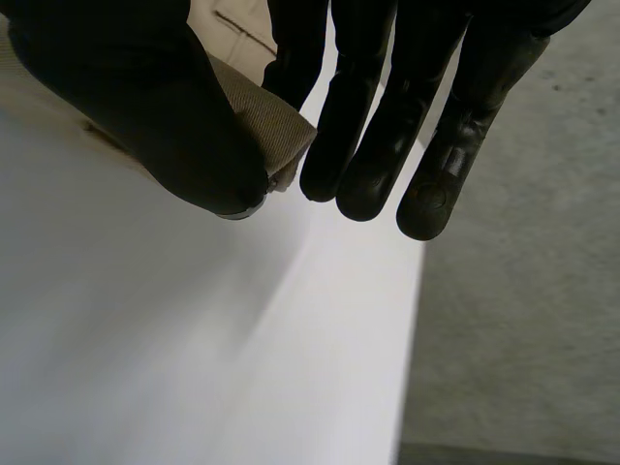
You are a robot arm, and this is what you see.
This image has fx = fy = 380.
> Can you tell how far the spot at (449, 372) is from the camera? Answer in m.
I'd estimate 0.955 m.
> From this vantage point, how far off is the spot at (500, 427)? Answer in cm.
Close to 100.2 cm.
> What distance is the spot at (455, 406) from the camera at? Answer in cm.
Around 101.5 cm.
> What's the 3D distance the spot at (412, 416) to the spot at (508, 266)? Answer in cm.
I get 59.2 cm.
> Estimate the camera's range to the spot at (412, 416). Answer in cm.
109.8 cm from the camera.
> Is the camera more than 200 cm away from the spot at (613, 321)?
No
